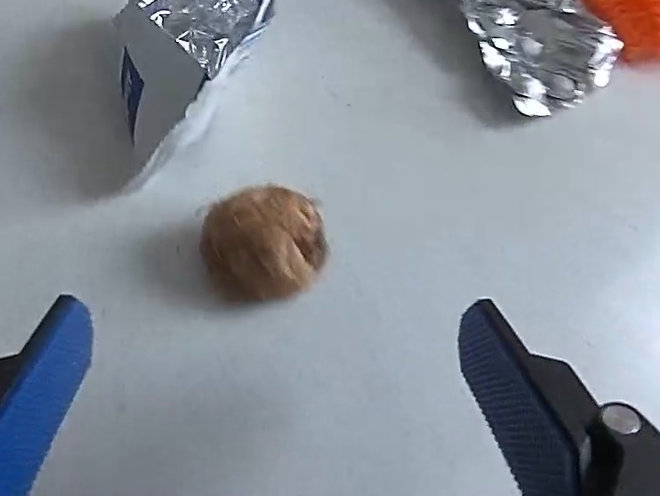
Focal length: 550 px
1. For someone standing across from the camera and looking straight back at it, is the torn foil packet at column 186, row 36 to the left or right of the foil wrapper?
right
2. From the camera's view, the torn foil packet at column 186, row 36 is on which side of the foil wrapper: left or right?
left
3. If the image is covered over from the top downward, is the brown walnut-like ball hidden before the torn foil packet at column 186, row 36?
no
